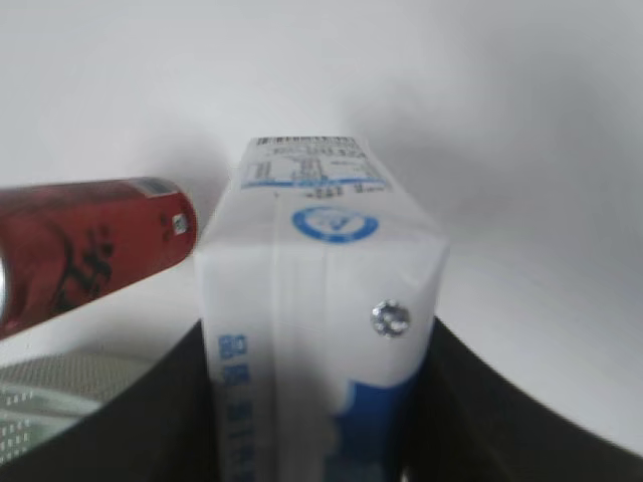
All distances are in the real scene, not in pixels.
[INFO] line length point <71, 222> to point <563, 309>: 10 in
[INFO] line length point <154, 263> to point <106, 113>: 4 in
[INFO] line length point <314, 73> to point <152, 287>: 6 in
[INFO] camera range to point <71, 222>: 8 in
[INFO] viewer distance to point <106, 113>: 11 in
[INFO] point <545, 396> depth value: 11 in
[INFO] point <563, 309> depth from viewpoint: 11 in
